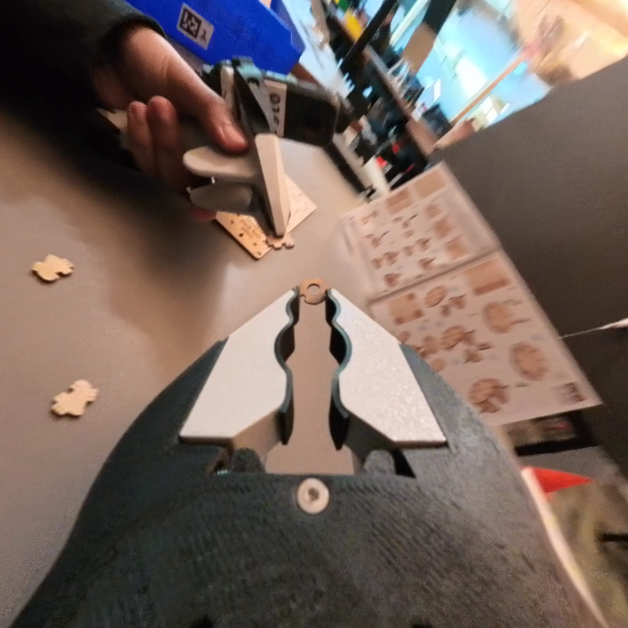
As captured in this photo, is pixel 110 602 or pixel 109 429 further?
pixel 109 429

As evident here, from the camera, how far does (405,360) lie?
87 millimetres

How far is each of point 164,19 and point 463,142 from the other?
44.8cm

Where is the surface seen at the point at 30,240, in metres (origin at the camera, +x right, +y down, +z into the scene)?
(-0.164, -0.043, 0.152)

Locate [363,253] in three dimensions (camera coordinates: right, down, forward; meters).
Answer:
(0.077, -0.094, 0.410)

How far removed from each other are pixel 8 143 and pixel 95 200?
0.173 feet

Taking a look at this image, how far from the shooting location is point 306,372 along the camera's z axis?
9.57 inches

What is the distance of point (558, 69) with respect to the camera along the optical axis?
183.66 inches

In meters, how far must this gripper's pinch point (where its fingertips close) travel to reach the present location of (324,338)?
0.136

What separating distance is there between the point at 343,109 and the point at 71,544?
81.1 centimetres

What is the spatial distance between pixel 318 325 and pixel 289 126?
0.639ft

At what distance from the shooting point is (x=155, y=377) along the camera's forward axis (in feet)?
0.529

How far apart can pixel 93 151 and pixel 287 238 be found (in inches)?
7.07

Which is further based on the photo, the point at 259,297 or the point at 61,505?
the point at 259,297

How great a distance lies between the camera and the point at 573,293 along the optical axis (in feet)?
0.942

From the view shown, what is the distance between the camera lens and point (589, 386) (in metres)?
0.259

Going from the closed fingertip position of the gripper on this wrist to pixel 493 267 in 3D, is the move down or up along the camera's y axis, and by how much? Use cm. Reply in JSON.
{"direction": "up", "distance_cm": 4.1}

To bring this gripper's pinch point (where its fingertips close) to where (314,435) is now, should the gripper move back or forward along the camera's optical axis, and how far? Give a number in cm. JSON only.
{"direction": "forward", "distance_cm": 6.4}

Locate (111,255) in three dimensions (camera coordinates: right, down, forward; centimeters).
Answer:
(-13.7, -3.9, 17.8)

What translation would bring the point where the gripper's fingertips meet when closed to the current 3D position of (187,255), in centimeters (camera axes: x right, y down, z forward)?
(-10.4, -3.3, 6.4)

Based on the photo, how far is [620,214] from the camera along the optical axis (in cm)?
29.2

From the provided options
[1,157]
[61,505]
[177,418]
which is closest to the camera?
[177,418]

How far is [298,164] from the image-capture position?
1.444 ft

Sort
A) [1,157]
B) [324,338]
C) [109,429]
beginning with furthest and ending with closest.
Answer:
[324,338] → [1,157] → [109,429]

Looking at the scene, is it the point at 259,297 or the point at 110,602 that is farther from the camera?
the point at 259,297

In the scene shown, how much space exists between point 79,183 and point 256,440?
0.230 meters

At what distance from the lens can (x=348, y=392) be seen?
0.248 ft
